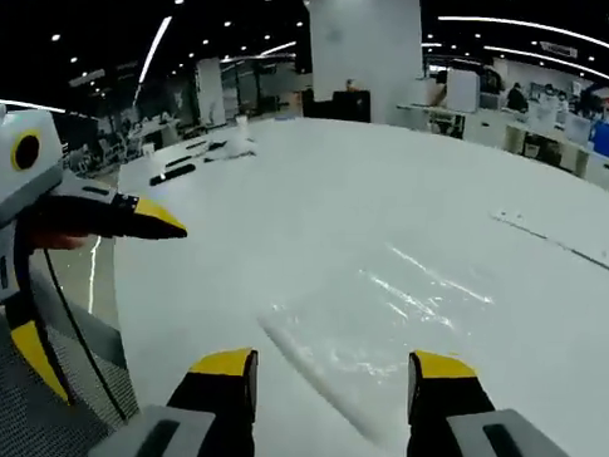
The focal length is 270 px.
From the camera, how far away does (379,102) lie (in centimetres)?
234.3

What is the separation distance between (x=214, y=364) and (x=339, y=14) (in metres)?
3.13

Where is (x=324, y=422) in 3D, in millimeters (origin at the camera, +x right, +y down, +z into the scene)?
(12, 155, 169)

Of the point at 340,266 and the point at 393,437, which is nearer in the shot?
the point at 393,437

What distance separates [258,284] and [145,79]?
20.112 feet

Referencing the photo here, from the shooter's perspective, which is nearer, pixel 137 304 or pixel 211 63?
pixel 137 304

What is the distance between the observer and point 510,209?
41.4cm

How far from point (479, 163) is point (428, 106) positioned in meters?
1.81

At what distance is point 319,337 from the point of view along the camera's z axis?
24.7 cm

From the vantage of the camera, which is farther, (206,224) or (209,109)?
(209,109)

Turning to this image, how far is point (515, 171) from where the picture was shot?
1.981 ft

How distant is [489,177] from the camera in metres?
0.56

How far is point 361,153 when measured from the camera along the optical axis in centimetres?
78.8

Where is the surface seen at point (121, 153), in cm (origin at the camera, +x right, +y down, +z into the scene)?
(-377.3, -147.3, 429.9)

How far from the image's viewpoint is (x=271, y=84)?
5186 millimetres

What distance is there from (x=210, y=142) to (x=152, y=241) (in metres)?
0.90

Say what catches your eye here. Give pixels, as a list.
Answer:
- glossy white oval worktop (555,318)

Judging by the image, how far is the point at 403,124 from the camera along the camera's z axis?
99.53 inches
